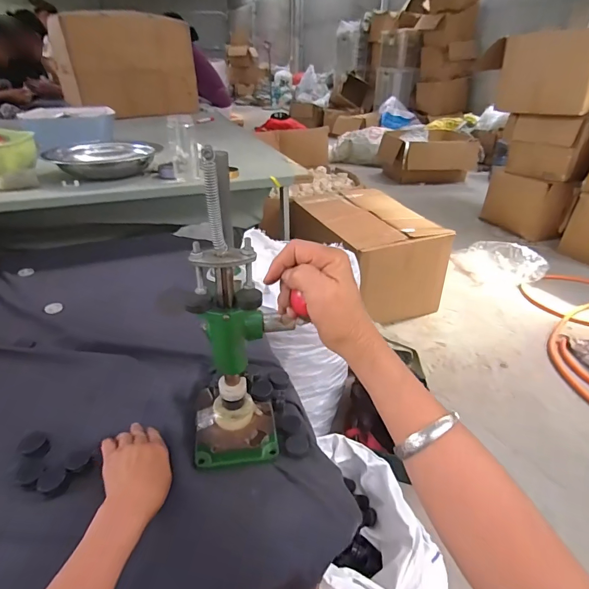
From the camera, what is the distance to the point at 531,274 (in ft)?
6.11

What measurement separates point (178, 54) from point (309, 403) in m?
2.09

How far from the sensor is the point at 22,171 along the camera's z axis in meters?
0.98

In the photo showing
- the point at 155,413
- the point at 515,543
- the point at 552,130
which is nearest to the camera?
the point at 515,543

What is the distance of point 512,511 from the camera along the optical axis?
279 millimetres

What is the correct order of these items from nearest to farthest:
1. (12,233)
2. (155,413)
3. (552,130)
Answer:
(155,413)
(12,233)
(552,130)

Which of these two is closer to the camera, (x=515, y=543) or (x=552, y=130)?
(x=515, y=543)

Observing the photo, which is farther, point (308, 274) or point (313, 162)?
point (313, 162)

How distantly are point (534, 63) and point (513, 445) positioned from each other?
2023mm

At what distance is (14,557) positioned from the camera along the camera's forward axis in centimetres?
45.2

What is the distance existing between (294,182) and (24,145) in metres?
0.73

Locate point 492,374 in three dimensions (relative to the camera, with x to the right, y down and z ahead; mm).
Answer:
(709, 287, 1372)

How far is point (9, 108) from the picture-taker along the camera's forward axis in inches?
82.73

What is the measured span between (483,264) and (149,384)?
1834 millimetres

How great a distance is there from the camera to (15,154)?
0.99 metres

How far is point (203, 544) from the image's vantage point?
1.552 ft

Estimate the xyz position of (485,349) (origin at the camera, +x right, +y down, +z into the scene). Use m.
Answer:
(0.773, 0.223, 1.552)

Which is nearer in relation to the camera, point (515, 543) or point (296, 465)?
point (515, 543)

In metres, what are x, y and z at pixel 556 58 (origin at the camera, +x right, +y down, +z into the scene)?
(1.349, -1.215, 1.966)

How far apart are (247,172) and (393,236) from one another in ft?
2.43

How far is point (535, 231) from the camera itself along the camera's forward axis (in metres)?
2.31

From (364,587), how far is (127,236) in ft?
3.52

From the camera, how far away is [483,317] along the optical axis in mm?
1695
